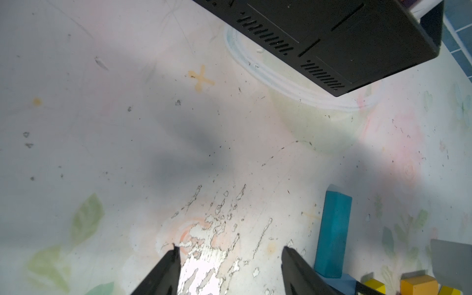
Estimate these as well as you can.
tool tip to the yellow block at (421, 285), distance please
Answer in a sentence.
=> It's 0.380 m.
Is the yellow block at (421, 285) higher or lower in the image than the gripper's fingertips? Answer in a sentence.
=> The yellow block at (421, 285) is lower in the image.
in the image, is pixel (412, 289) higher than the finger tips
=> No.
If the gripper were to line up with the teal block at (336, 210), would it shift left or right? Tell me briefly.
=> My answer: right.
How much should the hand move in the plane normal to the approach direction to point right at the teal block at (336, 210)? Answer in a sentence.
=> Move 0.121 m to the right and 0.052 m down.
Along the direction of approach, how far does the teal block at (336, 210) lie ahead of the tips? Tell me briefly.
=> 0.080 m more.
